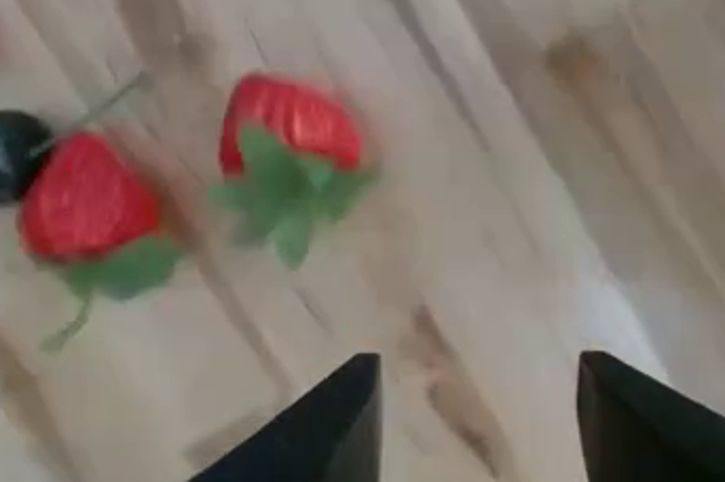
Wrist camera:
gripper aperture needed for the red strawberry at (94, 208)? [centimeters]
That'd be about 3.0 cm.
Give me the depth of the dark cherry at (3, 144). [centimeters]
I'd say 16.6 cm.
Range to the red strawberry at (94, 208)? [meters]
Maybe 0.160 m.
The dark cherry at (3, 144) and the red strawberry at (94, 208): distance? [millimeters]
About 31 mm.
